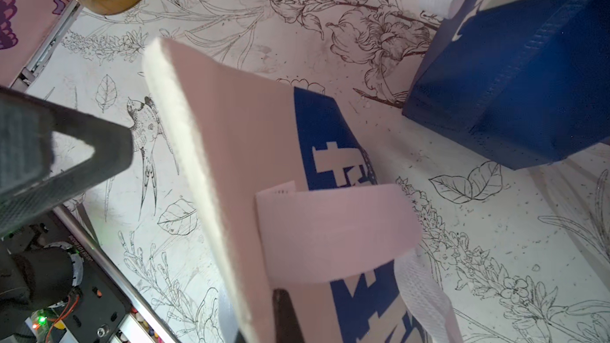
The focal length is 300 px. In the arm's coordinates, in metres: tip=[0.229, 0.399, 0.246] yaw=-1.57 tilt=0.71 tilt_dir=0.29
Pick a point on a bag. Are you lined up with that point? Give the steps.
Bag: at (557, 58)
Going straight down, the gripper lands at: (320, 239)
Offset right in the picture ~ 0.148 m
Offset up in the picture ~ 0.110 m
Picture right, in the arm's axes = (cos(yaw), sin(yaw)) = (cos(-1.57), sin(-1.57)) = (0.001, -1.000)
Picture up, in the arm's axes = (-sin(yaw), cos(yaw)) = (1.000, 0.001)
Move = offset right * picture right + offset up * picture up = 0.148 * (0.001, -1.000) + 0.110 * (1.000, 0.001) = (0.110, -0.148) m
Goal = tip + move = (0.229, 0.399) + (0.110, -0.148) = (0.339, 0.251) m
Distance to move = sqrt(0.110**2 + (-0.148)**2) = 0.184 m
Lined up (within 0.02 m)? 0.184 >= 0.02, so no
